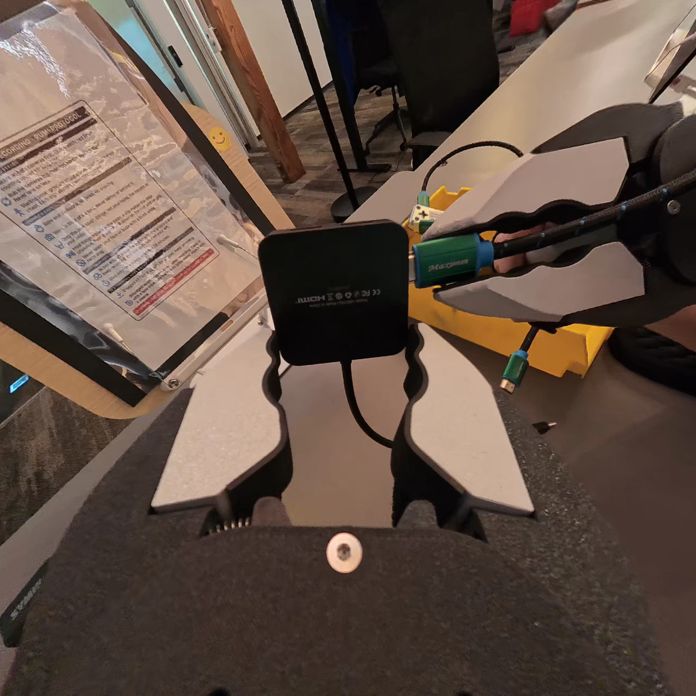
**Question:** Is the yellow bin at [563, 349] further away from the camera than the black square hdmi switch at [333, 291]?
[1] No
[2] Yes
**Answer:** [2]

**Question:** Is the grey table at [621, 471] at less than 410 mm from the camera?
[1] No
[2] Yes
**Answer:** [2]

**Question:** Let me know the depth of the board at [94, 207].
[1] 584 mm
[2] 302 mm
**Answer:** [2]

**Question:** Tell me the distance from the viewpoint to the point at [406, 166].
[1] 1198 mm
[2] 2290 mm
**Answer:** [2]

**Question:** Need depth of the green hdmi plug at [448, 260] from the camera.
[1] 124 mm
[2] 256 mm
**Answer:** [1]

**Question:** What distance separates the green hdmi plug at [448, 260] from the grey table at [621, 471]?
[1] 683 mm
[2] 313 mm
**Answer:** [2]

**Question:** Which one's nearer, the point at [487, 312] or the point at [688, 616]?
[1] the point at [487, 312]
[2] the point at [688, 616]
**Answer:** [1]

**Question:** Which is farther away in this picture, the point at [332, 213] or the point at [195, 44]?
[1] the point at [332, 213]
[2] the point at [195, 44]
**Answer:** [2]

